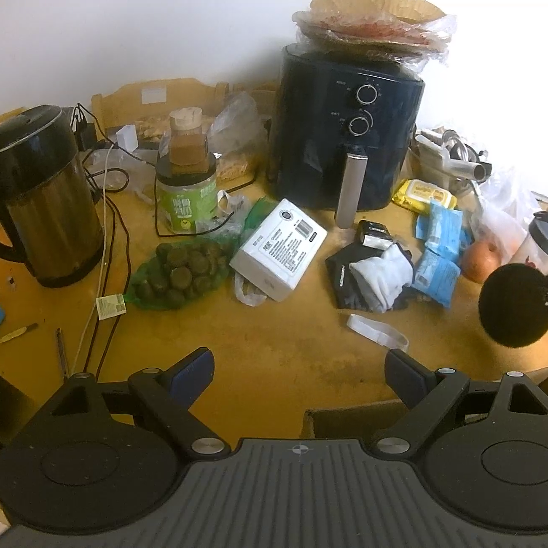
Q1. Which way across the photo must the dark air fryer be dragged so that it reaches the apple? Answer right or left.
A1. right

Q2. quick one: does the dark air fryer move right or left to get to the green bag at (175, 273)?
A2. left

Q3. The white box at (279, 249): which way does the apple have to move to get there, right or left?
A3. left

